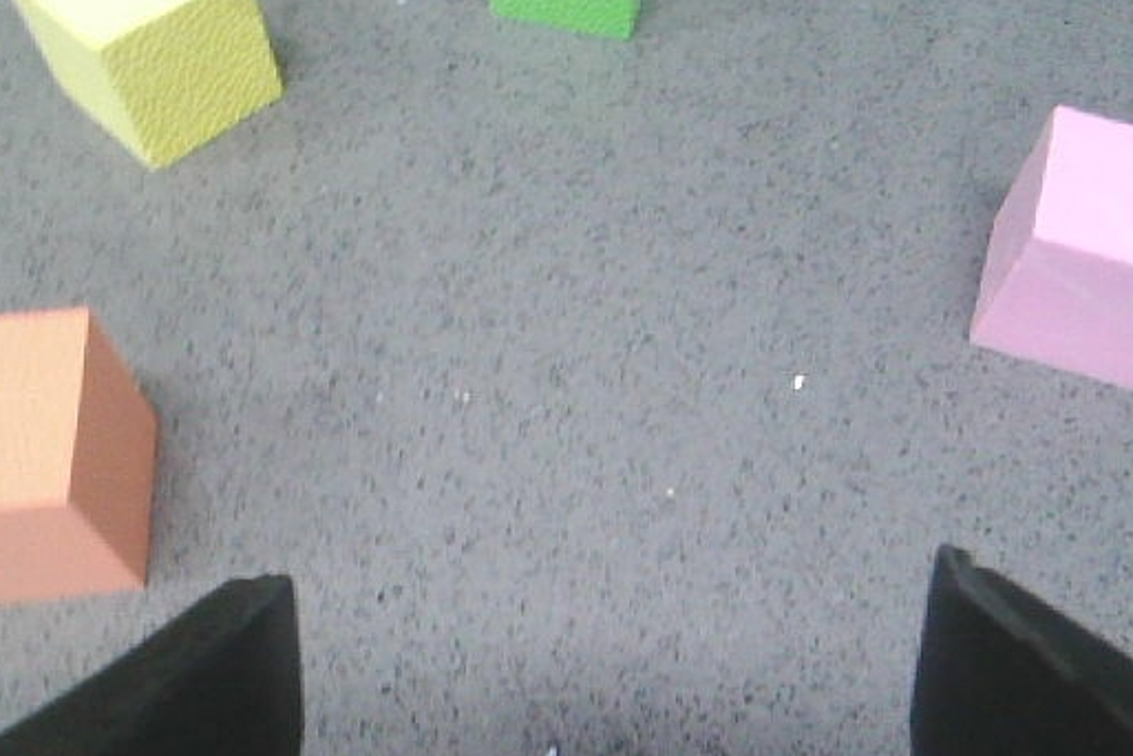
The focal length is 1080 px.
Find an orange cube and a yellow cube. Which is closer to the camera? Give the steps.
Orange cube: pixel (27, 429), depth ≈ 27.8 cm
Yellow cube: pixel (142, 14), depth ≈ 36.3 cm
Compare the depths: 27.8 < 36.3
Answer: orange cube
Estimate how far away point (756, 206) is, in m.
0.407
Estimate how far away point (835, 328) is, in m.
0.379
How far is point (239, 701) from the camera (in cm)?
9.7
